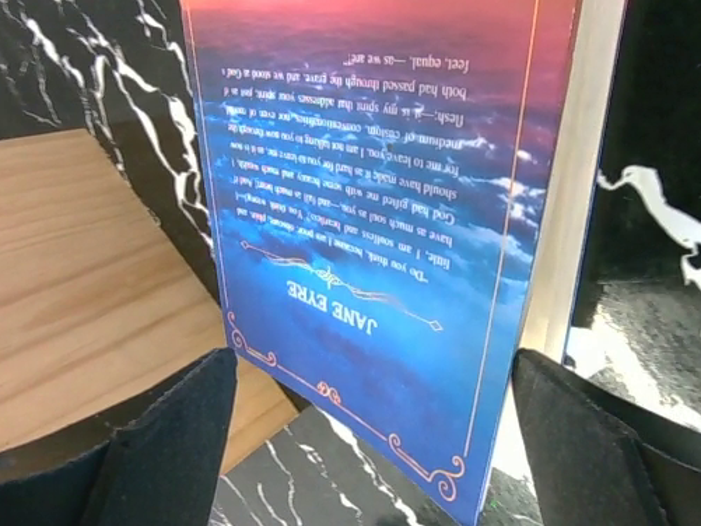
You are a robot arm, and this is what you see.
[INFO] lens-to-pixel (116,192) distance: 30 centimeters
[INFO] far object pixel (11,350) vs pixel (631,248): pixel (11,350)
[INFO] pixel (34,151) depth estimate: 29 centimeters
